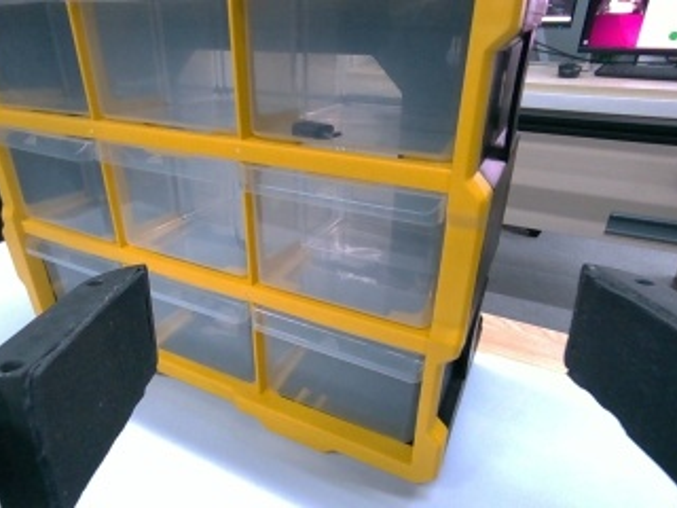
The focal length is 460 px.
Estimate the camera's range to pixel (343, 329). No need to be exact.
approximately 28 centimeters

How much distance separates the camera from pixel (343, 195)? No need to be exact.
approximately 24 centimeters

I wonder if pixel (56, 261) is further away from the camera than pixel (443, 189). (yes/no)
yes

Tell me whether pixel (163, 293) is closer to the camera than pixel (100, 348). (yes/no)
no

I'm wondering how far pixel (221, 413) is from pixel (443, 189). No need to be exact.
approximately 25 centimeters

